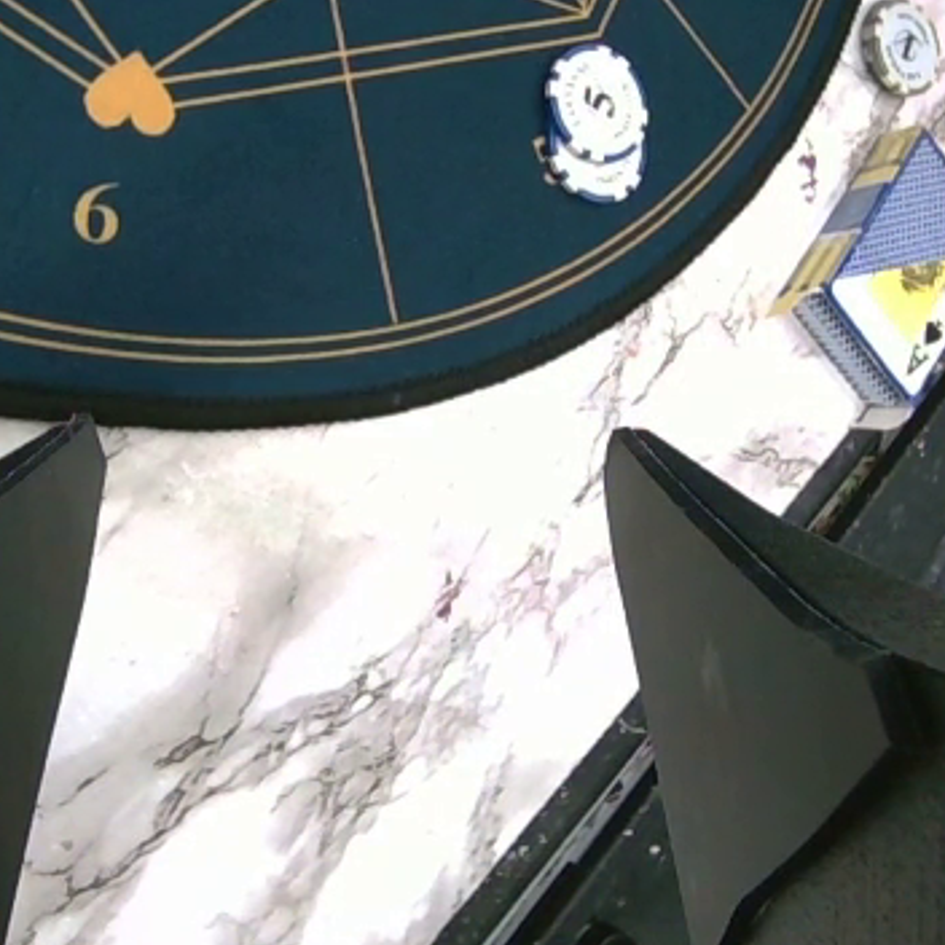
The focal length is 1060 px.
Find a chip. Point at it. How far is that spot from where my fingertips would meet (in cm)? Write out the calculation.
Where the fingertips would meet: pixel (350, 454), depth ~ 14.9 cm
Chip: pixel (900, 38), depth ~ 42.5 cm
Forward = object depth - fingertip depth = 42.5 - 14.9 = 27.6 cm
Right of the fingertips ~ 21.1 cm
Down from the fingertips ~ -13.4 cm
Distance = sqrt(forward**2 + right**2 + down**2) = sqrt(27.6**2 + 21.1**2 + (-13.4)**2) = 37.2 cm
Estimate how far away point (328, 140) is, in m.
0.309
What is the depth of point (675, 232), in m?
0.368
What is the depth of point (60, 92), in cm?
27.4
